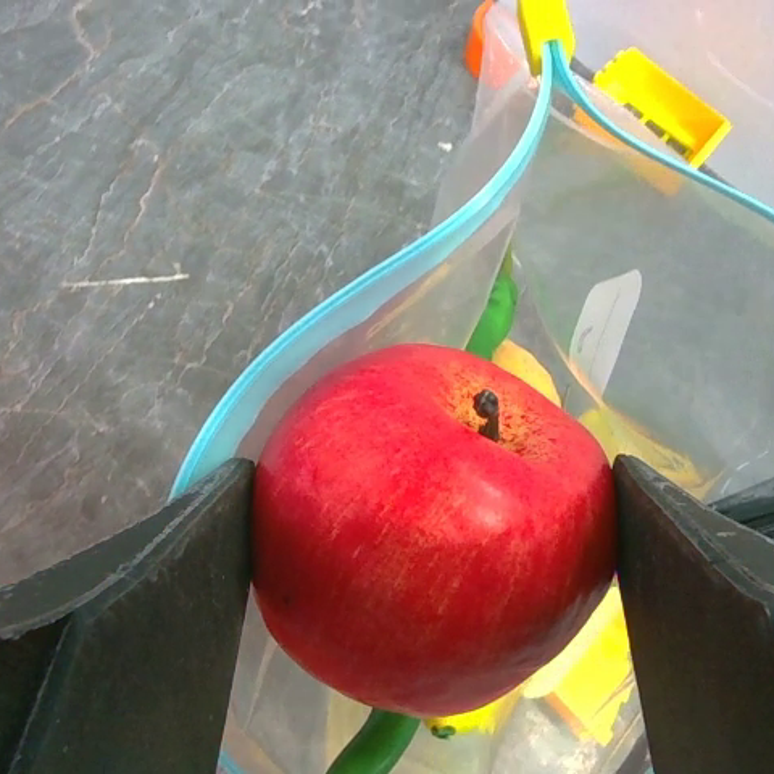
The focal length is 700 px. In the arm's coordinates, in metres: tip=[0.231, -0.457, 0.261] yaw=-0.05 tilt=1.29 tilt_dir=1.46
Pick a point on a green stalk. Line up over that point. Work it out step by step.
Green stalk: pixel (392, 732)
Spot straight below the gripper: (435, 475)
Gap right in the picture ≈ -0.003 m
Gap up in the picture ≈ -0.051 m
Picture right, in the arm's axes = (cos(yaw), sin(yaw)) = (cos(-0.05), sin(-0.05)) = (0.999, -0.050)
Picture up, in the arm's axes = (-sin(yaw), cos(yaw)) = (0.050, 0.999)
Move = gap right × picture right + gap up × picture up = -0.003 × (0.999, -0.050) + (-0.051) × (0.050, 0.999) = (-0.006, -0.051) m
New position = tip + move = (0.231, -0.457) + (-0.006, -0.051) = (0.225, -0.508) m
Distance to move = √((-0.006)² + (-0.051)²) = 0.051 m
Lined up before the move (within 0.02 m)? 0.051 ≥ 0.02, so no
